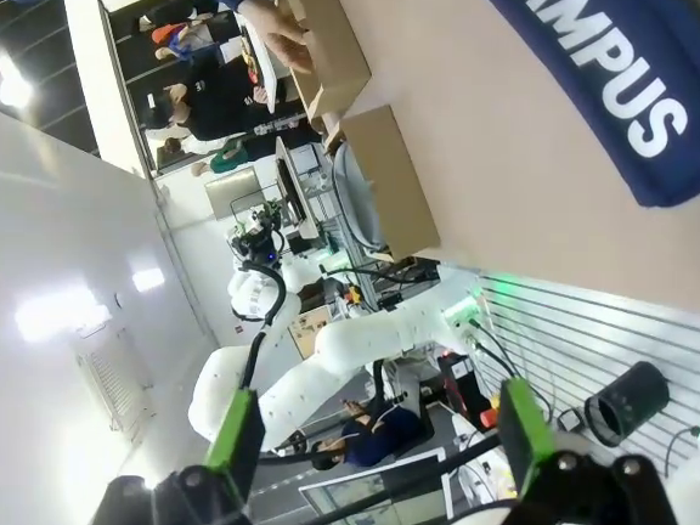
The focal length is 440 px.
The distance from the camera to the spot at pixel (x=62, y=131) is 16.6 feet.
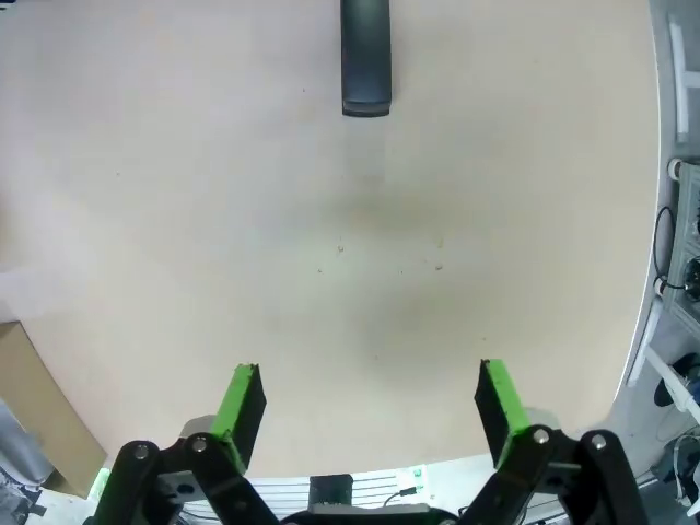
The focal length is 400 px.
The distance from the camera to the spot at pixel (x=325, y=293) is 1.1 feet.
